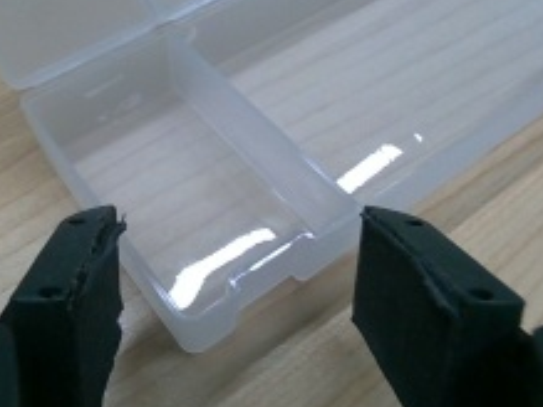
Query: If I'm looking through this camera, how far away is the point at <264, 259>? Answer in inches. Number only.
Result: 4.5
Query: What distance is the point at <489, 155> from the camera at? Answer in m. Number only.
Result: 0.146
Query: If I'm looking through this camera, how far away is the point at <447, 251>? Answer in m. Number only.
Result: 0.083
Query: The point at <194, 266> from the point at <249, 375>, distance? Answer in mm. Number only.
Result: 27
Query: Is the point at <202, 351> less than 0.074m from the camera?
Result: No.
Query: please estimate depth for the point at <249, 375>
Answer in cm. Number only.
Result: 10.9
